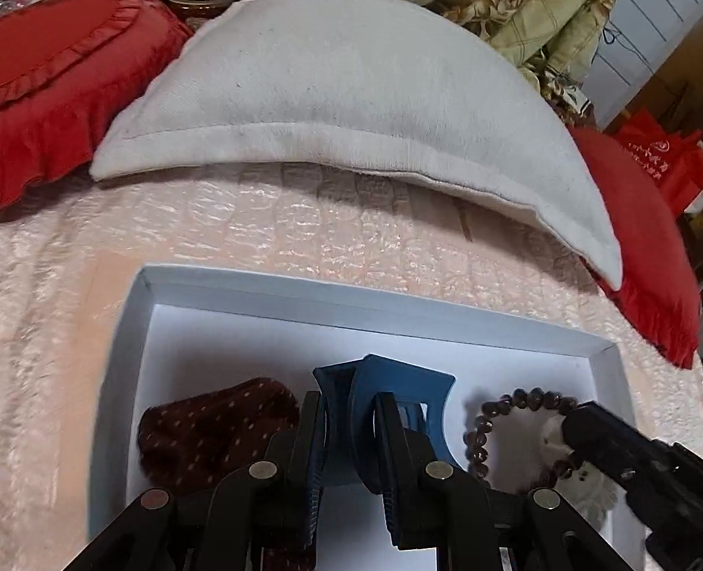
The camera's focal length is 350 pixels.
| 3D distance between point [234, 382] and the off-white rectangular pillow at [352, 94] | 6.6 inches. |
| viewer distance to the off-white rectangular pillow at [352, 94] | 7.3 inches. |
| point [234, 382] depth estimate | 6.0 inches. |
